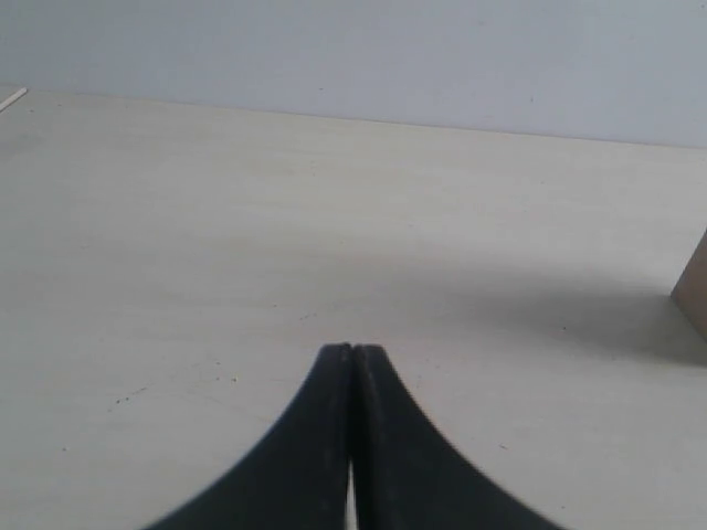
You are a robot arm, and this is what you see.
Question: When you look at this photo, can you tell me which of the two, the cube @ (694, 289) or point (639, 54), is positioned farther away from the camera that took it?
Answer: Point (639, 54)

Question: Is point (27, 463) nearer to the point the photo was taken from than point (684, 64)?
Answer: Yes

Question: depth from camera for point (43, 235)
Report lengths in mm.
Answer: 425mm

Question: Give me the depth of point (213, 144). Report lengths in mm.
Answer: 578mm

Question: what depth is point (292, 50) at
Report lengths in mm.
Answer: 606mm

Question: Depth to point (631, 208), please. Report lengths in mm.
Answer: 548mm

